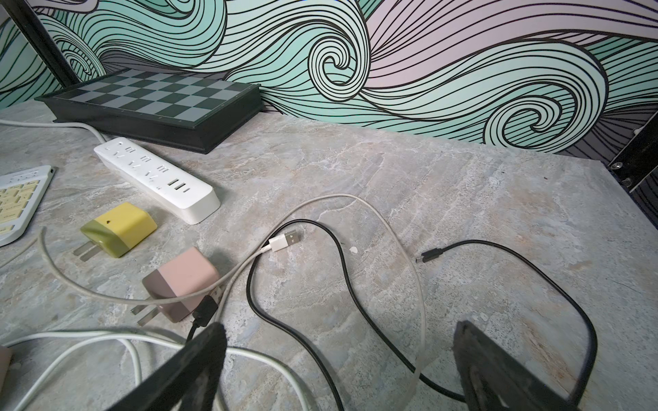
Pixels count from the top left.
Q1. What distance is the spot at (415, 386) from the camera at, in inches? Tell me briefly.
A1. About 6.3 inches.

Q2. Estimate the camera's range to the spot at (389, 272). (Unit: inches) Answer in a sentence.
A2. The camera is 8.7 inches from the spot at (389, 272).

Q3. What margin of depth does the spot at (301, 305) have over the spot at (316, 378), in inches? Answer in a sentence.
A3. That's about 1.4 inches.

